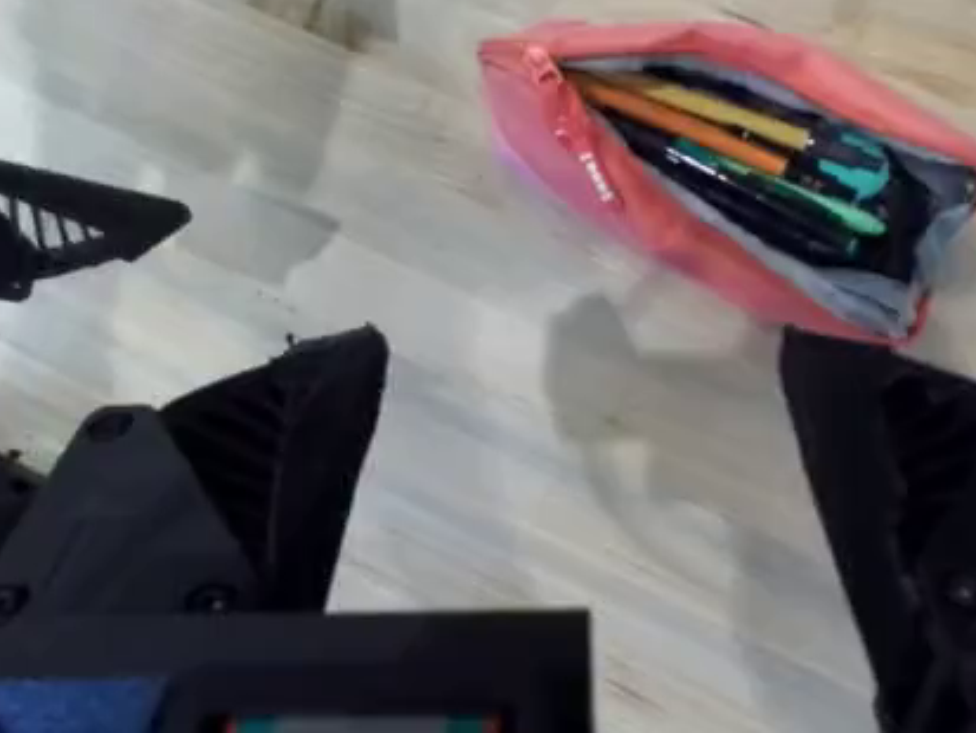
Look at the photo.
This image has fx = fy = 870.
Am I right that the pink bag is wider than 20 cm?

no

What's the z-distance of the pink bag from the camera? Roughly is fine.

39 cm

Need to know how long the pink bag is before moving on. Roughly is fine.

21 cm

